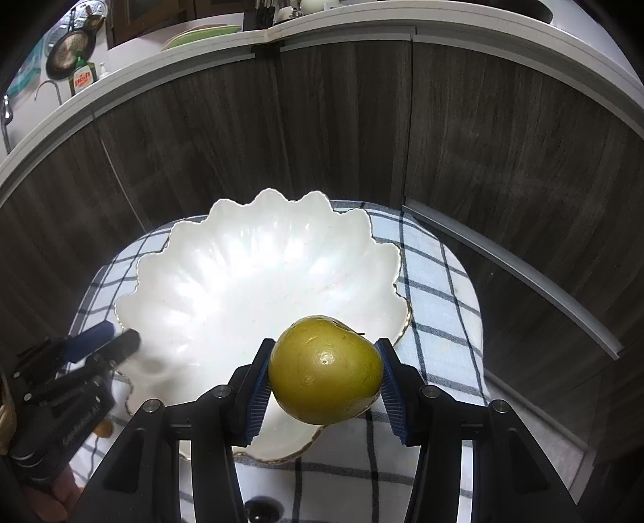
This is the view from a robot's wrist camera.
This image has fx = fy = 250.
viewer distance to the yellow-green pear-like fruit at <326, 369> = 83 mm
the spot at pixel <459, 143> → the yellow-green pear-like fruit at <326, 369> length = 393 mm
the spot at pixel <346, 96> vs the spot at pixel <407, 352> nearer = the spot at pixel <407, 352>
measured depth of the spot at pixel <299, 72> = 420 mm
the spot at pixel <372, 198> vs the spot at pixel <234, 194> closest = the spot at pixel <372, 198>
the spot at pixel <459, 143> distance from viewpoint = 308 mm
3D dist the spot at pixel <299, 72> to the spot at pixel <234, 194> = 363 mm
